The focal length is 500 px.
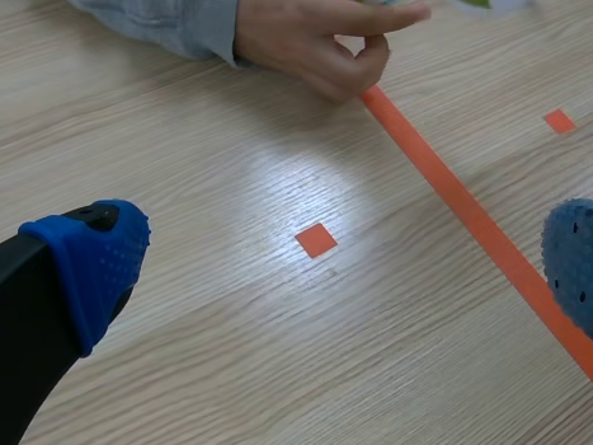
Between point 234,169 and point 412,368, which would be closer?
point 412,368

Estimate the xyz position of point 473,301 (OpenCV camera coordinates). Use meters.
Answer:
(0.104, 0.047, 0.293)

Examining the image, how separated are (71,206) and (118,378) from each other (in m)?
0.115

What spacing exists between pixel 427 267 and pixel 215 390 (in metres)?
0.141

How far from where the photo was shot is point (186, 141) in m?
0.343

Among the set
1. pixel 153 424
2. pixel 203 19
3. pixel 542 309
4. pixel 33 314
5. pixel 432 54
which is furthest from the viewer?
pixel 432 54

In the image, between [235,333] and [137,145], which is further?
[137,145]

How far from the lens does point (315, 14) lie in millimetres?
303

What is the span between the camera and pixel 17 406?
79 mm

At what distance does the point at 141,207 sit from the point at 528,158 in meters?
0.262

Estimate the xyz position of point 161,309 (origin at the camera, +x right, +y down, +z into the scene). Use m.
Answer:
(-0.077, 0.050, 0.290)

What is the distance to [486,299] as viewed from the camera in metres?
0.294

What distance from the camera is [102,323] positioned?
0.097 m

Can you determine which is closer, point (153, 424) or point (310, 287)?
point (153, 424)

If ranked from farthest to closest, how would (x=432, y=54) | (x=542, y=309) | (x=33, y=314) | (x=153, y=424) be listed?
(x=432, y=54)
(x=542, y=309)
(x=153, y=424)
(x=33, y=314)

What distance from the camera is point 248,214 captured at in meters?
0.318

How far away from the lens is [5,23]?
0.397m

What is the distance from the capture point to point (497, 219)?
0.319 m

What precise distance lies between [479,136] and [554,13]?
156 mm

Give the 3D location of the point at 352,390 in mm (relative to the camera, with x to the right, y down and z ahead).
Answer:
(30, 90, 271)

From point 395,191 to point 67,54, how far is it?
27.1 cm

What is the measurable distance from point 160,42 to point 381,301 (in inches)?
9.43

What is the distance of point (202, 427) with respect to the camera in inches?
10.33
